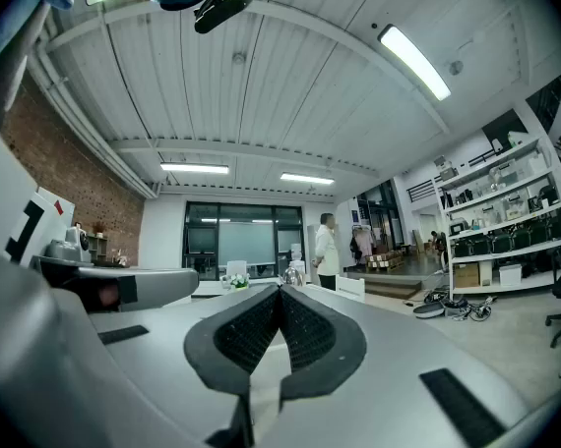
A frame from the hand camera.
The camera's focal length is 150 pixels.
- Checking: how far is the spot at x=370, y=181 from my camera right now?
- 352.8 centimeters.
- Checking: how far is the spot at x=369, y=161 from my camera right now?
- 283.3 centimeters.
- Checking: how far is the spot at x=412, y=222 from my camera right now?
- 629.1 centimeters.
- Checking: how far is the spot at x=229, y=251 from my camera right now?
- 396.0 centimeters.
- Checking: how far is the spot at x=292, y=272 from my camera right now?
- 105.1 centimeters.
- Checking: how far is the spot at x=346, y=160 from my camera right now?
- 283.0 centimeters.
